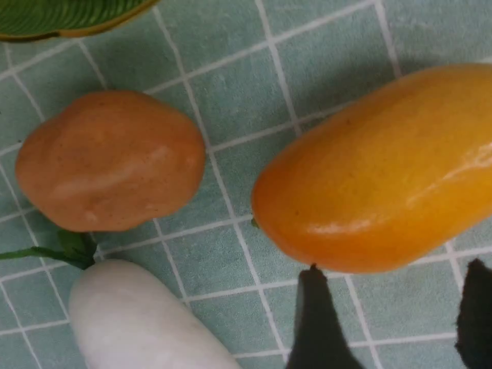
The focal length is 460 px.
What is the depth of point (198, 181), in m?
0.22
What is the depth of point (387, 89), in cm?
17.0
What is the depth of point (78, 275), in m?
0.30
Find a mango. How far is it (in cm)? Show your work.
Location: (411, 165)
Opposite edges: (365, 96), (445, 241)
Size in the image = sqrt((445 - 365)^2 + (241 - 96)^2) = 166 px
Actual size: about 6.0 cm
Distance = focal length * actual size / size in the image = 460 * 6.0 / 166 = 16.6 cm
